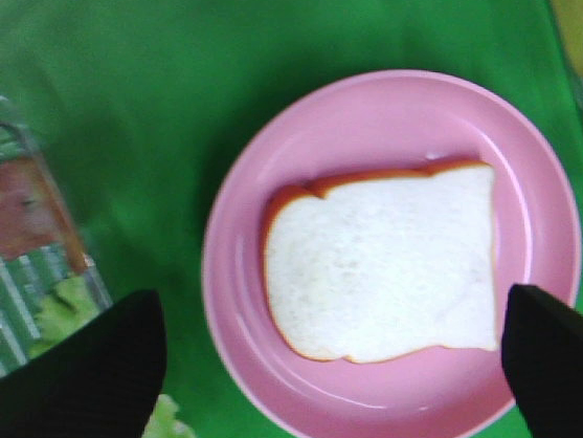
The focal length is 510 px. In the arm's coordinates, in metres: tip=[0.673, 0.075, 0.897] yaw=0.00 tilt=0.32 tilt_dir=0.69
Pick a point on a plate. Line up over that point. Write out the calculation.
Plate: at (417, 403)
Spot straight below the gripper: (255, 201)
Error right in the image ≈ 0.093 m
Error up in the image ≈ -0.123 m
Image right, in the arm's axes = (cos(yaw), sin(yaw)) = (cos(0.00), sin(0.00)) = (1.000, 0.000)
Image up, in the arm's axes = (-sin(yaw), cos(yaw)) = (0.000, 1.000)
Move = error right · image right + error up · image up = 0.093 · (1.000, 0.000) + (-0.123) · (0.000, 1.000) = (0.093, -0.123) m
Target = tip + move = (0.673, 0.075) + (0.093, -0.123) = (0.766, -0.048) m
Length of the move = √(0.093² + (-0.123)²) = 0.154 m
Lined up already (within 0.02 m)? 0.154 ≥ 0.02, so no
